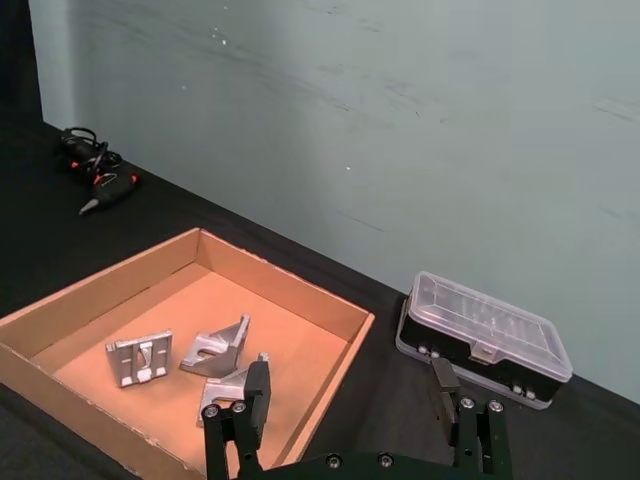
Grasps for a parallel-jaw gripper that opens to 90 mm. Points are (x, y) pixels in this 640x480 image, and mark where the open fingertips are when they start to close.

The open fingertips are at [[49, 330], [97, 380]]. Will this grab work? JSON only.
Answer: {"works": false, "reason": "finger_hits_object"}

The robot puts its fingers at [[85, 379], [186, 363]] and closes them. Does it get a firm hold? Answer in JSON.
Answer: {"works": true}

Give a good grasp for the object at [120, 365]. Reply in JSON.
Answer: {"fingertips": [[79, 385], [190, 355]]}

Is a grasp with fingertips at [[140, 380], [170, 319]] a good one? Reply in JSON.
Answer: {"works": false, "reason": "misses"}

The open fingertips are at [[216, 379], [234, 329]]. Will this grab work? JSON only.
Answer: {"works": true}

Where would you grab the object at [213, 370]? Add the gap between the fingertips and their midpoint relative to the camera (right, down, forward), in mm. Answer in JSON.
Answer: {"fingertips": [[226, 334], [228, 376]], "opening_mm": 43, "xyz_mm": [-71, 87, 303]}

